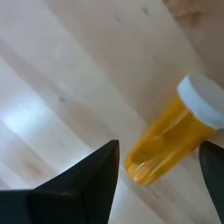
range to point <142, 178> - 12 cm
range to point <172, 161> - 11 cm
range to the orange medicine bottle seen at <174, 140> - 10 cm
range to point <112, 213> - 19 cm
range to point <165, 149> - 10 cm
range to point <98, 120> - 14 cm
